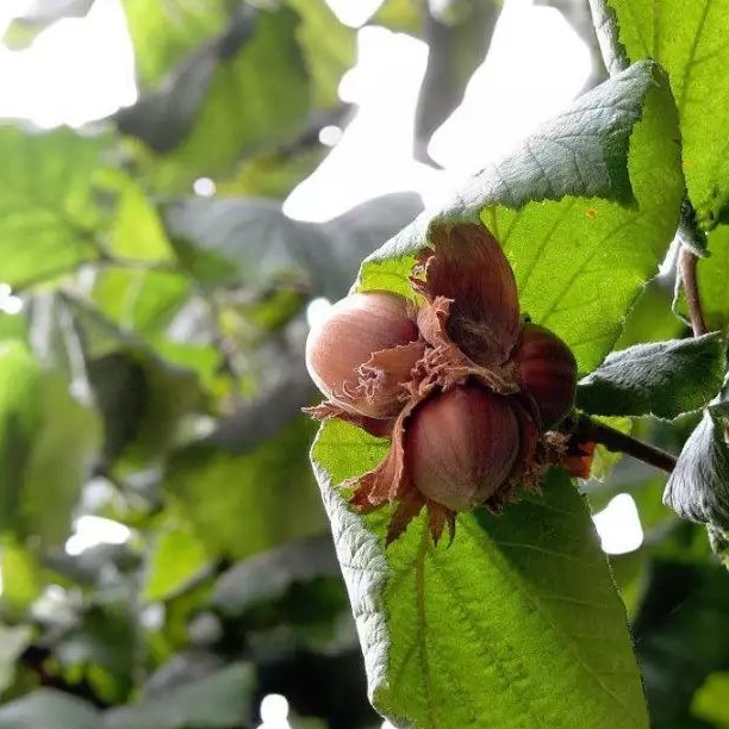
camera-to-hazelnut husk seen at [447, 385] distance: 253 mm
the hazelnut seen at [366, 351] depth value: 259 mm
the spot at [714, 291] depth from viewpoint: 307 mm
